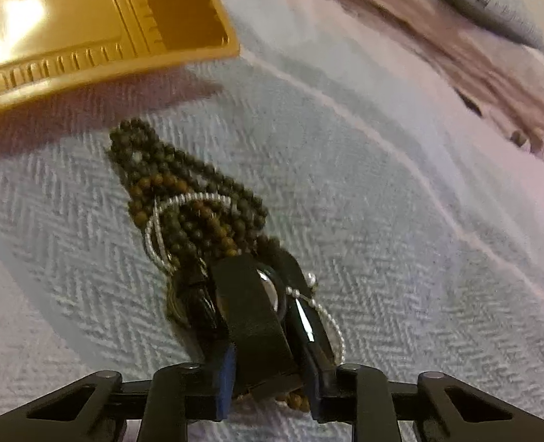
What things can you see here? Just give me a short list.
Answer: Brown beads, small white beads, black strap-like item, yellow tray, grey fabric, black gripper
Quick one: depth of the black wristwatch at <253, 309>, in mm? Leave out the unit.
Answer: 144
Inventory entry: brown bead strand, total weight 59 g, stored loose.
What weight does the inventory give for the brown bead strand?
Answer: The inventory lists its weight as 59 g.
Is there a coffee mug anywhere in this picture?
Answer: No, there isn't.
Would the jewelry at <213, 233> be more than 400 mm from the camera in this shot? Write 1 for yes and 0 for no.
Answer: 0
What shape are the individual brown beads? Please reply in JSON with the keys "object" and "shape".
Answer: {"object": "brown beads", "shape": "round"}
